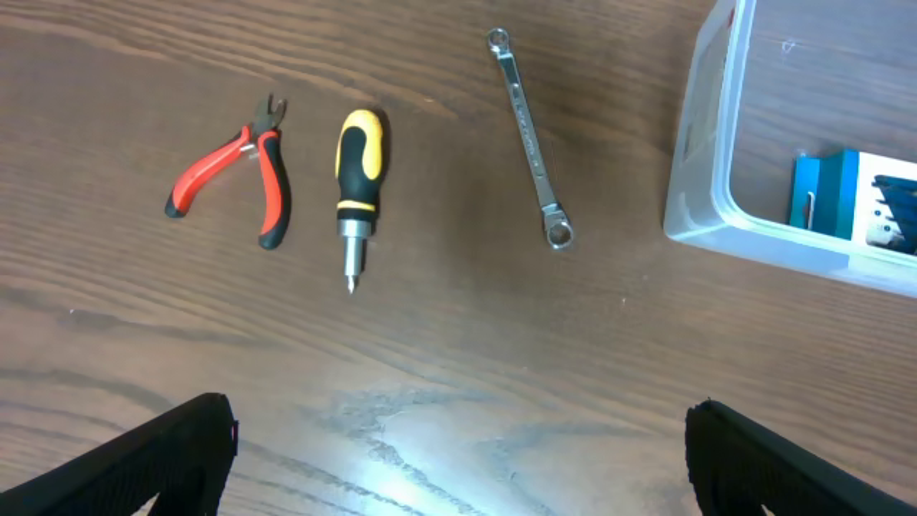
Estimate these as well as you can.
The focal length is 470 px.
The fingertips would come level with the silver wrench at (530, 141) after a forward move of 0.253 m.
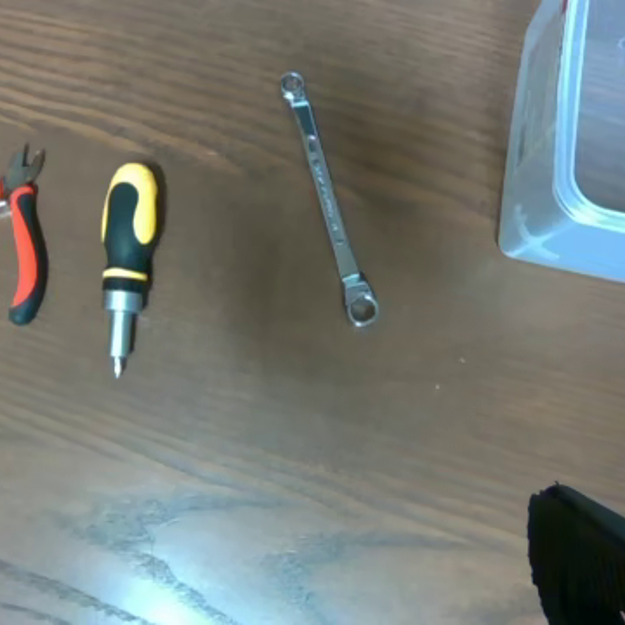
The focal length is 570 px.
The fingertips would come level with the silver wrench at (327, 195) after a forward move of 0.263 m.
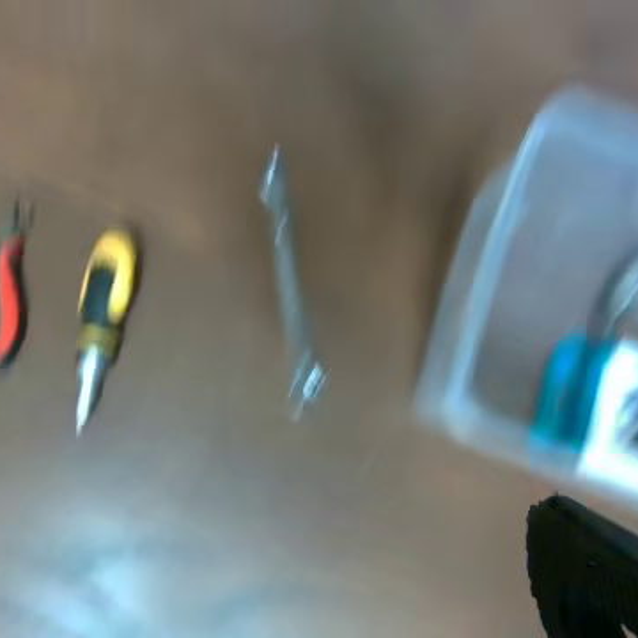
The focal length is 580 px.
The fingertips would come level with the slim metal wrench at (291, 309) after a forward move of 0.274 m.
